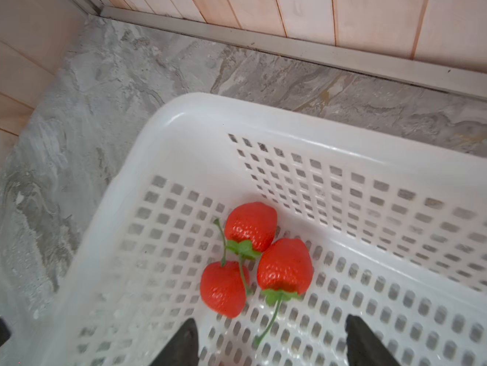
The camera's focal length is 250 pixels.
the green stem at (258, 337) observed depth ... 19.7 centimetres.
more distant of the white basket / the red strawberry at (221, 281) ... The red strawberry.
grip width for the red strawberry at (221, 281) ... 3.4 centimetres.
the green stem at (258, 337) ↔ the white basket at (417, 221) distance ... 14.7 centimetres.
